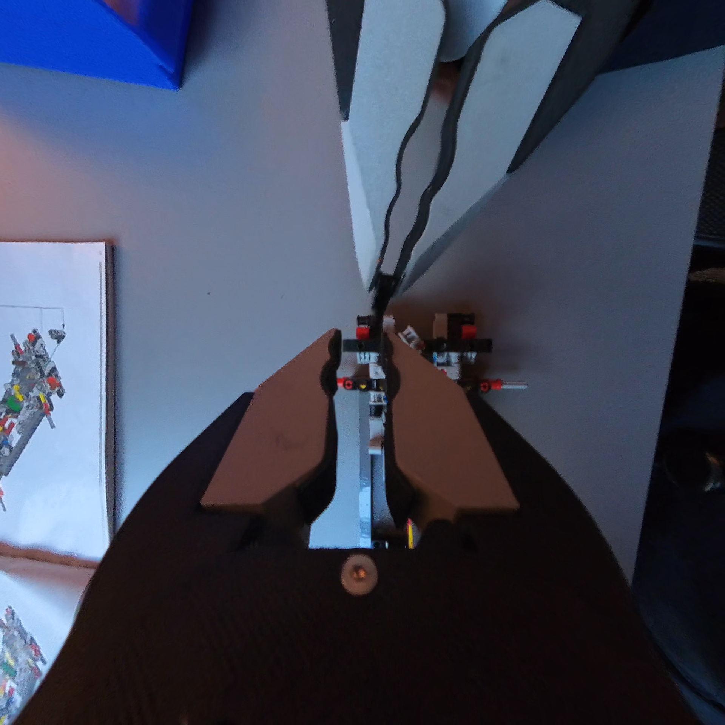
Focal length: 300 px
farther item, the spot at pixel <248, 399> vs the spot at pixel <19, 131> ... The spot at pixel <19, 131>.
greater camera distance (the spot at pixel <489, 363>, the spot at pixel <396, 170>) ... The spot at pixel <489, 363>.
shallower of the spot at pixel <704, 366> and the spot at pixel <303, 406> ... The spot at pixel <303, 406>.
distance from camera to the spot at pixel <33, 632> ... 0.239 meters.
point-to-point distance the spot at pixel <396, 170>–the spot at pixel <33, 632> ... 0.412 meters.
